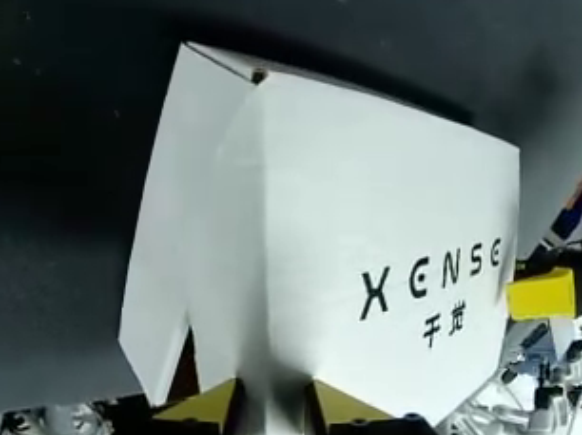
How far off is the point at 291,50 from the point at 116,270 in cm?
11.2

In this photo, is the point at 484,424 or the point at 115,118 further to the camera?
the point at 484,424

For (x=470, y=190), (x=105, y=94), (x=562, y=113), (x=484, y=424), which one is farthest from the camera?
(x=484, y=424)

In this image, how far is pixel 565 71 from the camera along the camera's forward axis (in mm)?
276

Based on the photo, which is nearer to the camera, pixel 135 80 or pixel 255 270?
pixel 255 270

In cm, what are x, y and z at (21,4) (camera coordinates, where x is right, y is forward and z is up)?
(-7.3, 8.0, 6.0)

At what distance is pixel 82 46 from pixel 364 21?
0.107 meters

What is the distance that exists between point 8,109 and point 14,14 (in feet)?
0.096

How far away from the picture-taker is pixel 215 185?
9.8cm

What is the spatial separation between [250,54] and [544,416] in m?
1.511

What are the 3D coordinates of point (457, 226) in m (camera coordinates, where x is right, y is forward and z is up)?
(0.068, 0.154, -0.003)

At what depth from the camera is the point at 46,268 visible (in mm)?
135

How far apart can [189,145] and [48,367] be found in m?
0.144

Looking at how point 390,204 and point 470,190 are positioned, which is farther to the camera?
point 470,190

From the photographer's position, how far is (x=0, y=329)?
135 mm

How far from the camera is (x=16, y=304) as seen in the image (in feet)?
0.440

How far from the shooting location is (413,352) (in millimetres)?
141

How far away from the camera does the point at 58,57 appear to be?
9.7 centimetres

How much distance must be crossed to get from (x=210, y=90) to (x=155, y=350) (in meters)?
0.097

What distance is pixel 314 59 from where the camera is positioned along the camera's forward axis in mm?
148

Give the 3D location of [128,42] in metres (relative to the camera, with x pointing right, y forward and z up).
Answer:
(-0.048, 0.106, 0.054)

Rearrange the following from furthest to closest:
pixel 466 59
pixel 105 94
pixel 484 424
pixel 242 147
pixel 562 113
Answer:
pixel 484 424 > pixel 562 113 > pixel 466 59 > pixel 105 94 > pixel 242 147

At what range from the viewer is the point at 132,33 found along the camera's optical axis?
105mm
